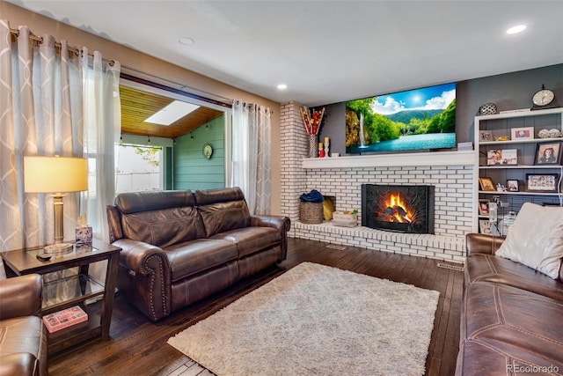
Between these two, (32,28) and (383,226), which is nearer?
(32,28)

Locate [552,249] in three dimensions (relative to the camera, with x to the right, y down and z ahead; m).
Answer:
(1.75, 0.40, 1.73)

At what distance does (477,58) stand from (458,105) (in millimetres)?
845

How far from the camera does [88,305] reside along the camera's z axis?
89.5 inches

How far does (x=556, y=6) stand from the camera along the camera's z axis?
2.04 m

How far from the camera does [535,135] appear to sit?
3221 mm

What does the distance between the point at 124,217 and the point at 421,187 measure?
3.80 m

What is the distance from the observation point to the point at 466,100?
11.9 feet

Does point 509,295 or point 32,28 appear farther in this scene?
point 32,28

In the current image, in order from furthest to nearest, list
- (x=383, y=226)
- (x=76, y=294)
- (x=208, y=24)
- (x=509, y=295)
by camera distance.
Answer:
(x=383, y=226)
(x=208, y=24)
(x=76, y=294)
(x=509, y=295)

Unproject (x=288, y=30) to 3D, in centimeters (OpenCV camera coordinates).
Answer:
(6, -139, 238)

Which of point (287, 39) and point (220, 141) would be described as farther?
point (220, 141)

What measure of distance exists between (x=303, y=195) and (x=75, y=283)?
3.37m

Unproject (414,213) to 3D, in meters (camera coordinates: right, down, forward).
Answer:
(1.97, 0.38, 3.96)

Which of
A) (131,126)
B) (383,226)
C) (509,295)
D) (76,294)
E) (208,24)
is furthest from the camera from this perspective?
(131,126)

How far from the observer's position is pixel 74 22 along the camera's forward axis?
2.24m

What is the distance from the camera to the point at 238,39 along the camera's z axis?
2.52 m

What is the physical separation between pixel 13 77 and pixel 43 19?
1.92 ft

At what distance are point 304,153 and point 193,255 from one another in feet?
10.6

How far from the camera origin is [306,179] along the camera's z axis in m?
5.06

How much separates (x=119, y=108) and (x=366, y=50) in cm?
253

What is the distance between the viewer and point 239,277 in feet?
8.60

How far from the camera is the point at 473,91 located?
359 cm
